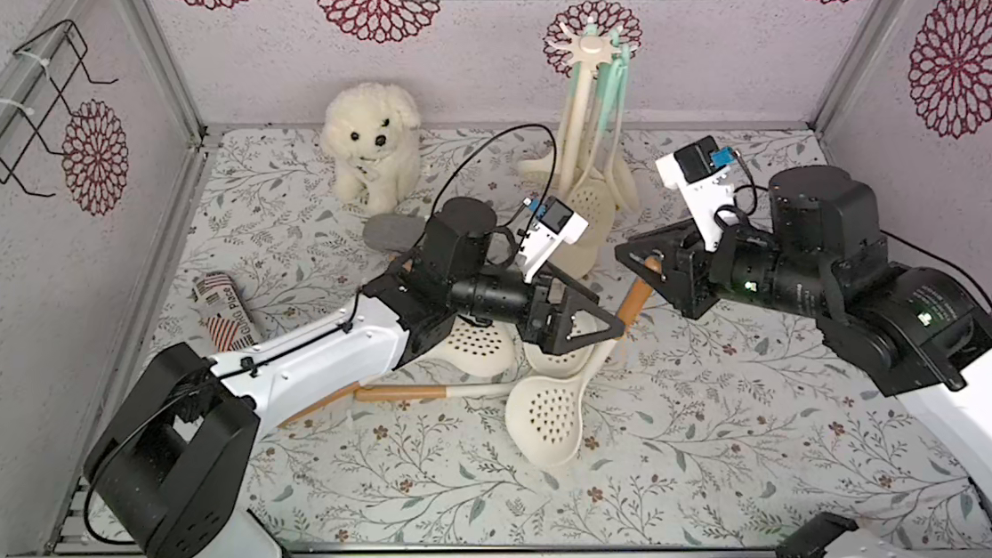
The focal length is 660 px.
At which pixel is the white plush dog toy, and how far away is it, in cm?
(369, 137), 98.1 cm
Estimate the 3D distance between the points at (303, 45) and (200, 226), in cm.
35.1
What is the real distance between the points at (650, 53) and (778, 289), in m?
0.725
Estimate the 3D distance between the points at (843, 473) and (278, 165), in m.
0.983
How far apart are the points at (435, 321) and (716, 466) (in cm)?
47.0
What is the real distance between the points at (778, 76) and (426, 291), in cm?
86.5
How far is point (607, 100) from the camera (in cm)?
77.3
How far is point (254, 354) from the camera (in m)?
0.505
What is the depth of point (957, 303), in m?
0.446
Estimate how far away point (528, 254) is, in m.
0.712
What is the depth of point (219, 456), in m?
0.432
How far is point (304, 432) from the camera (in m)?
0.880
